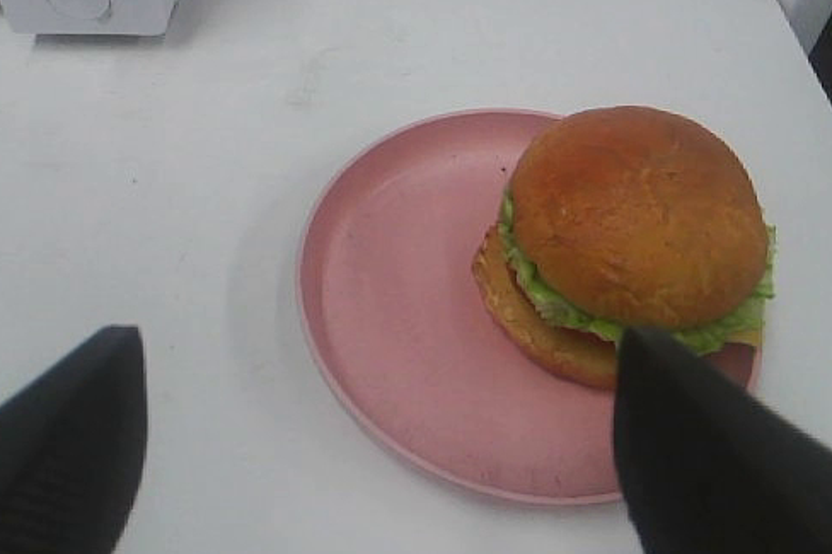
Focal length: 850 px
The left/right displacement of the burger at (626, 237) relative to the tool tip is 9.3 cm to the right.
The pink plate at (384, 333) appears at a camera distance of 39.1 cm.
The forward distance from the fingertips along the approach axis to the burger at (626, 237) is 18.1 cm.
